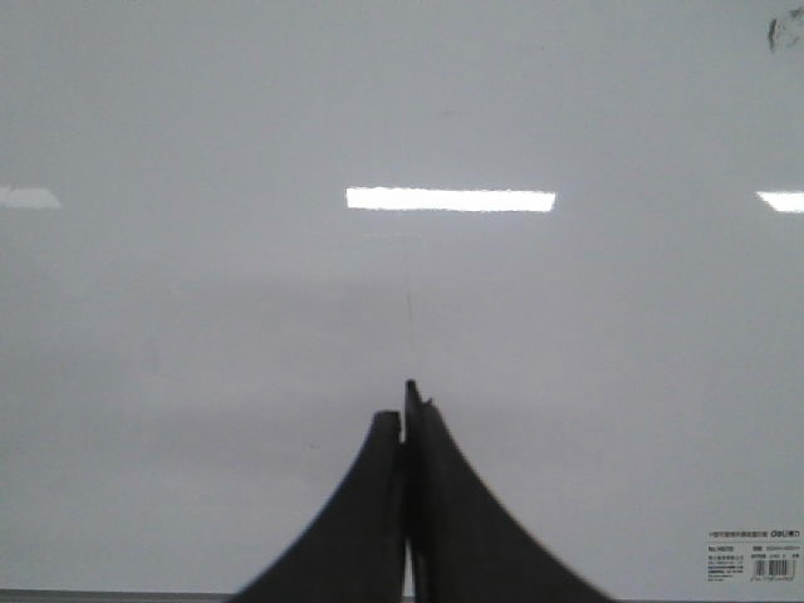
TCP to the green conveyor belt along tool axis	no green conveyor belt visible
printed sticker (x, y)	(753, 555)
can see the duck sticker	no
